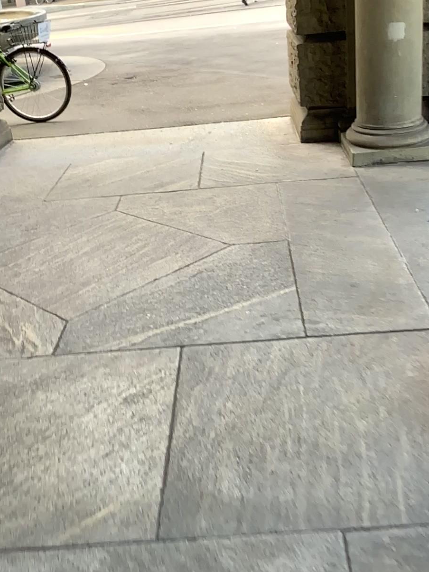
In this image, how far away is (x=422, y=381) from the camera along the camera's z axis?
2563 millimetres

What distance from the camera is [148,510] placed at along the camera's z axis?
214 cm

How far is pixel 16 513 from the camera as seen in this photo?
7.16 ft

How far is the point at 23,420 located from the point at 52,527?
0.54 metres

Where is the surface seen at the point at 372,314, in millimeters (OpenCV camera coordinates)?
(629, 111, 3019)

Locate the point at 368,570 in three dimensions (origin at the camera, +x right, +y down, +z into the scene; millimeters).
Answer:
(373, 683, 1879)

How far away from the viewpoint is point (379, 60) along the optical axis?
474cm

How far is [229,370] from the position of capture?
2757 mm

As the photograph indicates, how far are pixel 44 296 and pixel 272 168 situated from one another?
6.49ft

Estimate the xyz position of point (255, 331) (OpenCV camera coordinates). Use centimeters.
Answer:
(16, 18, 300)

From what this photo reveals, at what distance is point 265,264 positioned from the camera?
3.55 m

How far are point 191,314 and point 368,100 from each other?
8.01ft

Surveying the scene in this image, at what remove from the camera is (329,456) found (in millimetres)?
2270

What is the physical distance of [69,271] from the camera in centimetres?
370

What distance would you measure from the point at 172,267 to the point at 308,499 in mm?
1703

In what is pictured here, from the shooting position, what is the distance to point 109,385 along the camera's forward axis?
8.99ft
